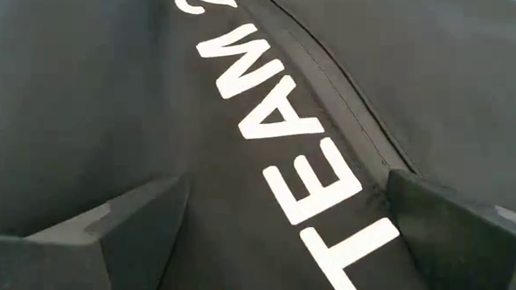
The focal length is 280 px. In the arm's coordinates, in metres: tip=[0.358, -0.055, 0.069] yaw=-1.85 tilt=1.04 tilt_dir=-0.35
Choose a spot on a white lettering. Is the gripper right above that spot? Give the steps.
White lettering: at (326, 196)
Going straight down, the gripper lands at: (282, 185)
Offset right in the picture ≈ 0.017 m
Offset up in the picture ≈ -0.004 m
Picture right, in the arm's axes = (cos(yaw), sin(yaw)) = (cos(-1.85), sin(-1.85)) = (-0.276, -0.961)
Picture up, in the arm's axes = (-sin(yaw), cos(yaw)) = (0.961, -0.276)
Move = offset right × picture right + offset up × picture up = 0.017 × (-0.276, -0.961) + (-0.004) × (0.961, -0.276) = (-0.009, -0.015) m
Target = tip + move = (0.358, -0.055) + (-0.009, -0.015) = (0.349, -0.070) m
Length of the move = √((-0.009)² + (-0.015)²) = 0.017 m
Lined up (within 0.02 m)? 0.017 < 0.02, so yes
